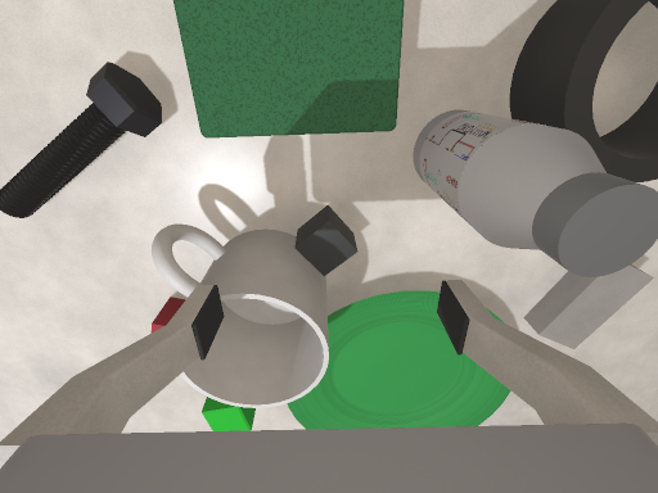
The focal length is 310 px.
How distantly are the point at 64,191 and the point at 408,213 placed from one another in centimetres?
23.1

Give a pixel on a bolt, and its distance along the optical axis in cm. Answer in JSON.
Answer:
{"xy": [84, 139], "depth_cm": 17.1}

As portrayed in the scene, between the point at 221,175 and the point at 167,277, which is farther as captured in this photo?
the point at 221,175

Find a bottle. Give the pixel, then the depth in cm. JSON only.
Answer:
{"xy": [537, 190], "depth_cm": 10.4}

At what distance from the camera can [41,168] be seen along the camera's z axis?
178mm

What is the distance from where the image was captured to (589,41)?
0.136 m

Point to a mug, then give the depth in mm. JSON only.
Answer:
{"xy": [255, 331], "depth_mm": 249}

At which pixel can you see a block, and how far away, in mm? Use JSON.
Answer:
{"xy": [325, 240], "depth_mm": 198}

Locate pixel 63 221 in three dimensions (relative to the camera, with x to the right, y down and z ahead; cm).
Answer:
(-18.3, -1.7, 21.8)

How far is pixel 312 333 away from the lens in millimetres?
226

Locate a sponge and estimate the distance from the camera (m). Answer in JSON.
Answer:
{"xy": [292, 64], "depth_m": 0.143}

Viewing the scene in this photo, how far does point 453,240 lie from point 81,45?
25.7 cm

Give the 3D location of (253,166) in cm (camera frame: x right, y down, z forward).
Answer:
(-4.9, -5.2, 20.4)

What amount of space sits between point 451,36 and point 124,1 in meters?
0.175

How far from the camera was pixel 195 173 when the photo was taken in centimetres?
20.5

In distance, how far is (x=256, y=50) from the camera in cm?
14.0

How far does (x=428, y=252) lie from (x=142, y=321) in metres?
0.238

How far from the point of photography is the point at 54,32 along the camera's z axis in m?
0.168

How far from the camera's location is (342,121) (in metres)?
0.155

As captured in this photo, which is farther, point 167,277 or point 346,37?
point 167,277

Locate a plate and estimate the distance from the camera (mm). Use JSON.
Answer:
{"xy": [397, 370], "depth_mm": 290}

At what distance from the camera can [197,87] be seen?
14.6 centimetres
